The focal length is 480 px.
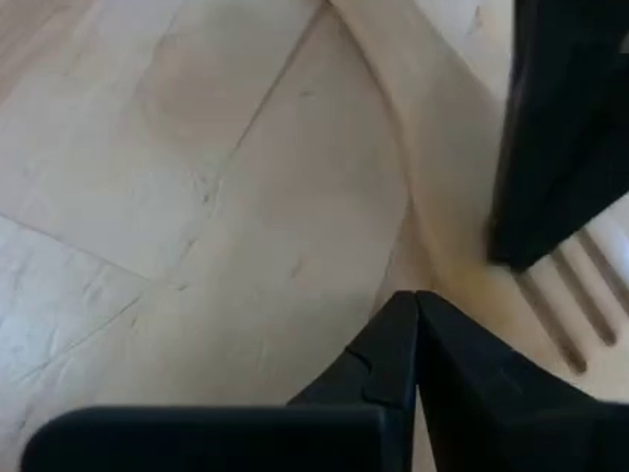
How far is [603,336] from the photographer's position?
0.390ft

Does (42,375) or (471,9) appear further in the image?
(471,9)

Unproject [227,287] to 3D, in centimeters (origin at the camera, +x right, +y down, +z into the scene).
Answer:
(-1.8, 1.1, 10.2)

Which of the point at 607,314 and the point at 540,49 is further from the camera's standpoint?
the point at 607,314

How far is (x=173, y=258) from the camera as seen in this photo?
3.94 inches

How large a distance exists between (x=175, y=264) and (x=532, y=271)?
0.087m

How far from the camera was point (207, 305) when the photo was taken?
3.91 inches

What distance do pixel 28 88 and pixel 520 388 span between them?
10.5cm

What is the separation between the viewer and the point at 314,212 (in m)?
0.112

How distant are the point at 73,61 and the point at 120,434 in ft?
0.304

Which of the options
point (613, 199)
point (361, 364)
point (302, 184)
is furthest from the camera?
point (302, 184)

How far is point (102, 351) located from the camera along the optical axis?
9.2 centimetres

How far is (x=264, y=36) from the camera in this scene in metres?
0.122

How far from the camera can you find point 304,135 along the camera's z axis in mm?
117

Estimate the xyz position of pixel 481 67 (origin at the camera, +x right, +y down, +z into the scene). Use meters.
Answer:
(0.051, -0.051, 0.139)

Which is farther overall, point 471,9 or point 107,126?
point 471,9

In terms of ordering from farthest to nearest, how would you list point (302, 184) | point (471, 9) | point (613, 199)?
point (471, 9), point (302, 184), point (613, 199)

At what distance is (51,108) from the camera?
101 mm

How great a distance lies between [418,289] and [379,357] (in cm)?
4.4

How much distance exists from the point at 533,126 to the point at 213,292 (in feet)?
0.235

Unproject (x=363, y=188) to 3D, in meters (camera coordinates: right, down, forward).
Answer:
(0.012, -0.012, 0.117)

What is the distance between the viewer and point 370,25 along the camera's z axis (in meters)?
0.131

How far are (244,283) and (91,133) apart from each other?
0.043 metres
